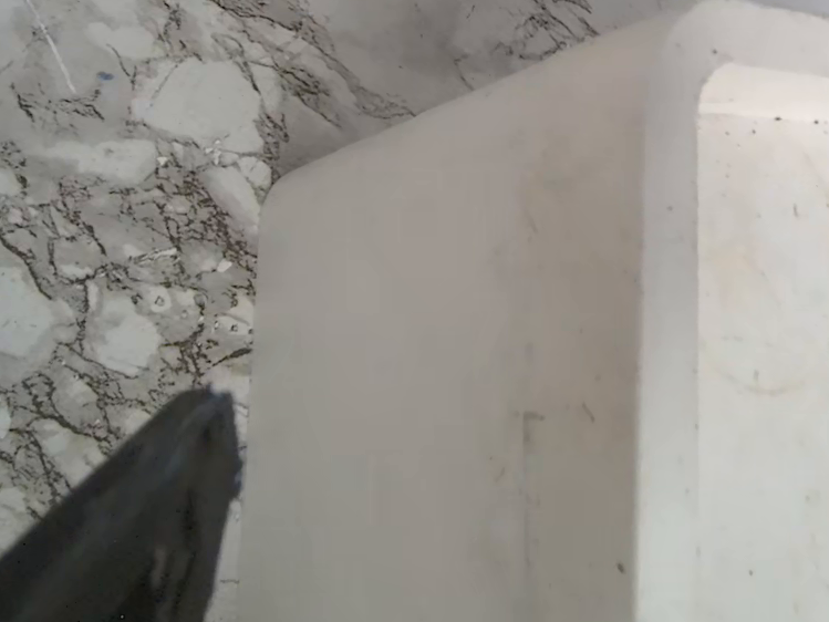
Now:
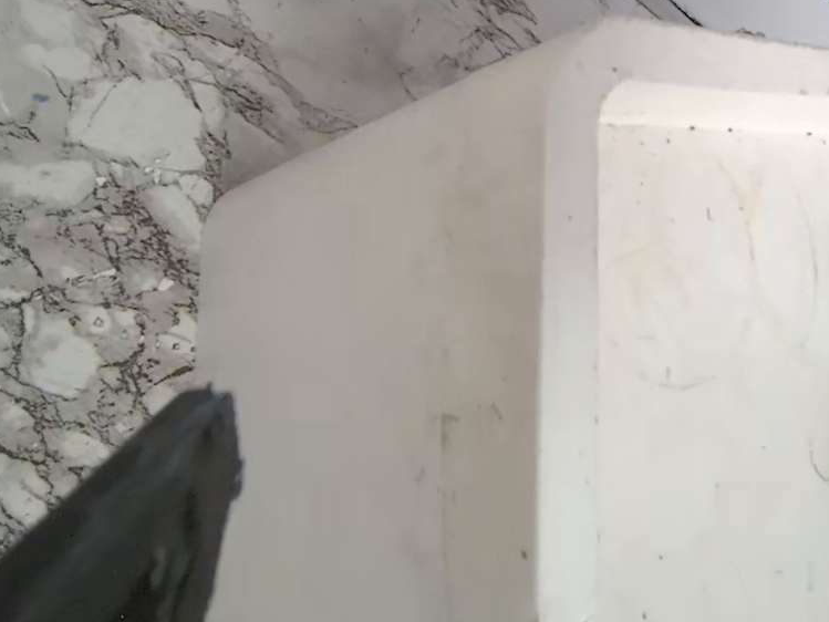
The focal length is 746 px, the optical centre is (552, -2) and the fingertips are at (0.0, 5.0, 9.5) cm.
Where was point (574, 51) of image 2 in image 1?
[673, 32]
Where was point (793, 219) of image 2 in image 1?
out of view
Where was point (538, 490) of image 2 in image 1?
[637, 499]
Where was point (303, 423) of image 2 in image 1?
[369, 414]
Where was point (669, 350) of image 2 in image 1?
[757, 352]
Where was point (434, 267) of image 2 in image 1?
[515, 258]
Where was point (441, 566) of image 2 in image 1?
[523, 572]
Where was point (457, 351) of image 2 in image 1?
[542, 346]
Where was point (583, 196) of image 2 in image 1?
[684, 186]
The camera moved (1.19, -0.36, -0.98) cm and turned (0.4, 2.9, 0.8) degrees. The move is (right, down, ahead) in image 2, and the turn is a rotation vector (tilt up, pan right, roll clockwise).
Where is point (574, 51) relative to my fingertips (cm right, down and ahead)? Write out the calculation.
In image 1: (673, 32)
Lens distortion: small
With the camera's turn undone = (673, 32) rotated by (-0.4, -2.9, -0.8) degrees = (635, 36)
Parallax in x = 635 - 574 = 61 px
Pixels from centre = 635 - 552 = 83 px
Depth = (focal length × move right - pixels from centre × move ahead) / parallax = (746 × 1.19 - 83 × (-0.98)) / 61 = (887.74 - (-81.34)) / 61 = 969.08 / 61 = 15.9 cm
Right of the camera = (x - centre x) × depth / focal length = (574 - 552) × 15.9 / 746 = 0.5 cm
Down from the camera = (y - centre y) × depth / focal length = (51 - (-2)) × 15.9 / 746 = 1.1 cm
From the fingertips = (right, down, depth) - fingertips = (0.5, 1.1, 15.9) - (0.0, 5.0, 9.5) = (0.5, -3.9, 6.4) cm
Is that point where the fingertips would close? no
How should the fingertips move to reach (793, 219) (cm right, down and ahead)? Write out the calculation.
In image 1: out of view, so can't triangulate
Depth by eye ≈ 25.0 cm
Right of the camera ≈ 8.0 cm
Down from the camera ≈ 6.9 cm
From the fingertips = (right, down, depth) - fingertips = (8.0, 6.9, 25.0) - (0.0, 5.0, 9.5) = (8.0, 1.9, 15.5) cm
Is that point where the fingertips would close? no
